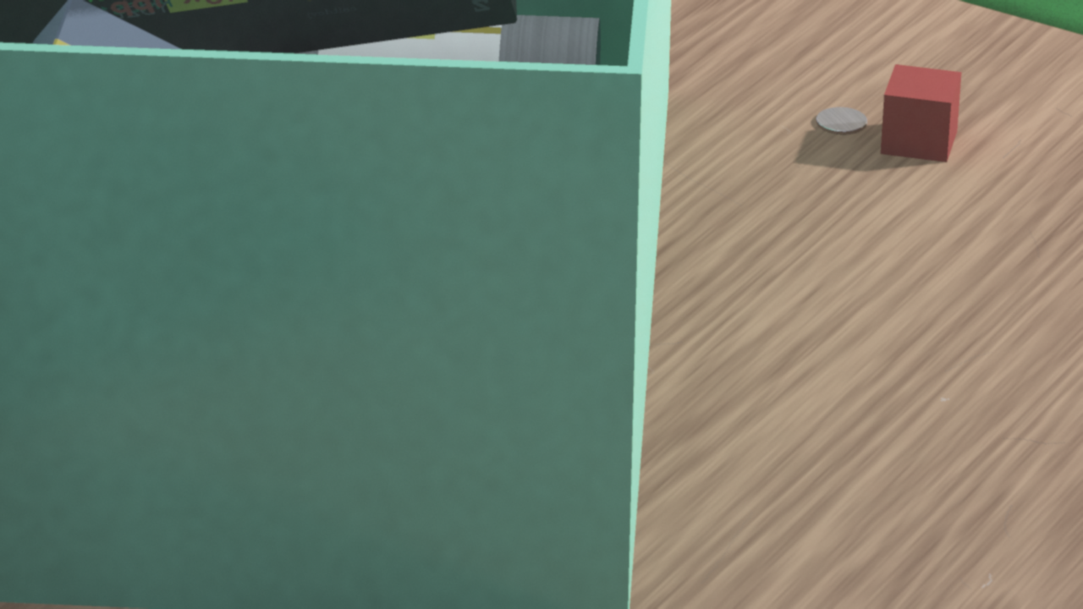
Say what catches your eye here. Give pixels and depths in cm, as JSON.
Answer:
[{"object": "block", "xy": [920, 112], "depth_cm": 165.9}]

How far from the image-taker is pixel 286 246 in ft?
4.278

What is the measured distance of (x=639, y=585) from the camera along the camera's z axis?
139.9 centimetres

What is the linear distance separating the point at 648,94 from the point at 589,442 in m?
0.124

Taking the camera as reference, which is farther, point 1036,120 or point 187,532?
point 1036,120

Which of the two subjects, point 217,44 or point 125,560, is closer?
point 125,560

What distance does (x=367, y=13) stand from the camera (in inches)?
58.93

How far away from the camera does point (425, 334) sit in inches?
51.90

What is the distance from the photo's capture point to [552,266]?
4.270ft

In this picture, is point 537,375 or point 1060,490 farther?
point 1060,490

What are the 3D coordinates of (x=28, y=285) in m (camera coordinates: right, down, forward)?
(-0.172, -0.006, 1.318)

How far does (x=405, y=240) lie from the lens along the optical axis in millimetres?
1300

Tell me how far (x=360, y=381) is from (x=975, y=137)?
0.446 metres

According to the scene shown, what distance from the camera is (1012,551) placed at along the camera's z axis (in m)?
1.420

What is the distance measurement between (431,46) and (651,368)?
0.620 ft

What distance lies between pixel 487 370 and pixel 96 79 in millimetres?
165

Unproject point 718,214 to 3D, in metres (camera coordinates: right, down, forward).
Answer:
(0.073, -0.037, 1.628)

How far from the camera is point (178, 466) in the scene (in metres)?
1.352
